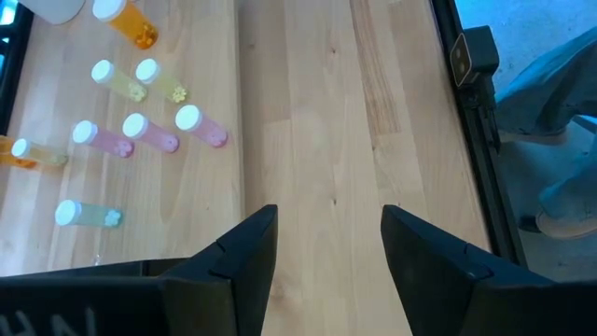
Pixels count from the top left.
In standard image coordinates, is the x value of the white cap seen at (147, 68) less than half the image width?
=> yes
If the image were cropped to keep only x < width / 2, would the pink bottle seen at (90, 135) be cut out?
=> no
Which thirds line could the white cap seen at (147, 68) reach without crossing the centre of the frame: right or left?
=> left
